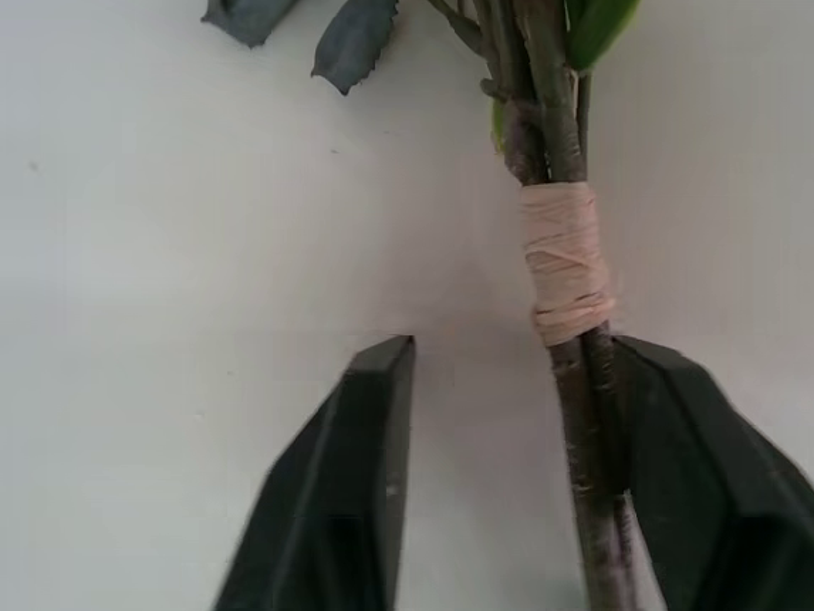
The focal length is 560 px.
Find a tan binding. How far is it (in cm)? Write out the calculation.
Pixel: (564, 263)
Opposite edges: (557, 184), (577, 336)
Apparent size = √((577 − 557)² + (336 − 184)²) = 153 px
True size ≈ 2.4 cm
Depth = focal length × true size ÷ apparent size = 560 × 2.4 ÷ 153 = 8.8 cm
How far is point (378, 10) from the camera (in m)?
0.105
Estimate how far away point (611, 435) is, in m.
0.089
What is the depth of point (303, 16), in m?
0.119
